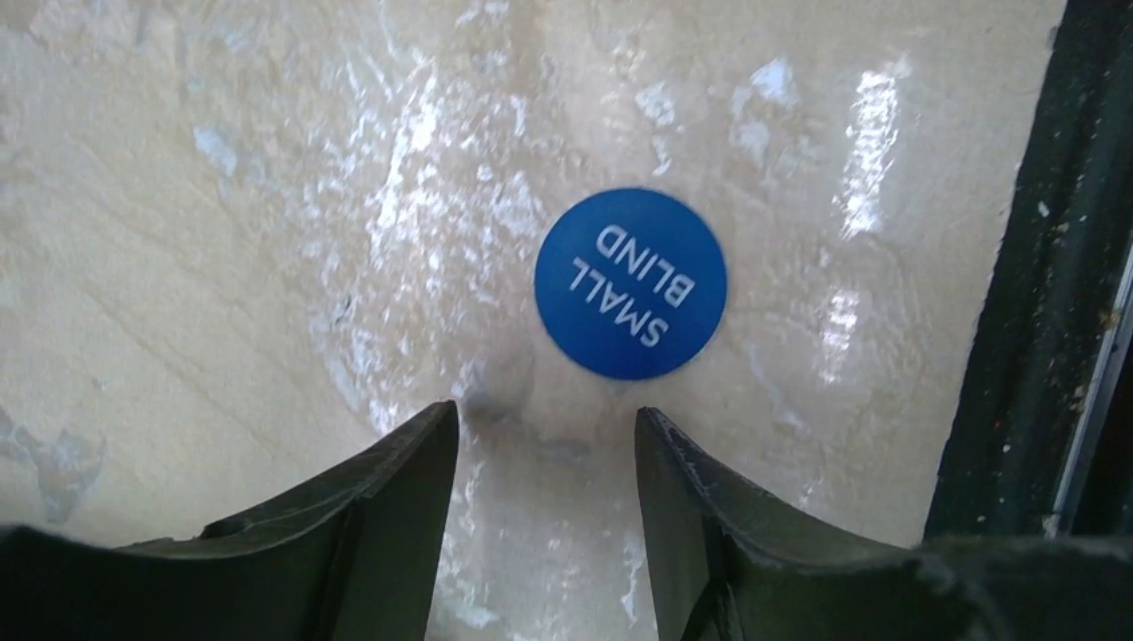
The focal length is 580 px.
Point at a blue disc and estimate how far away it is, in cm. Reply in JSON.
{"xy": [631, 277], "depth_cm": 14.8}
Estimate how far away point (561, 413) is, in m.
0.156
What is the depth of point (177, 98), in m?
0.159
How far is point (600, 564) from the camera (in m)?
0.159
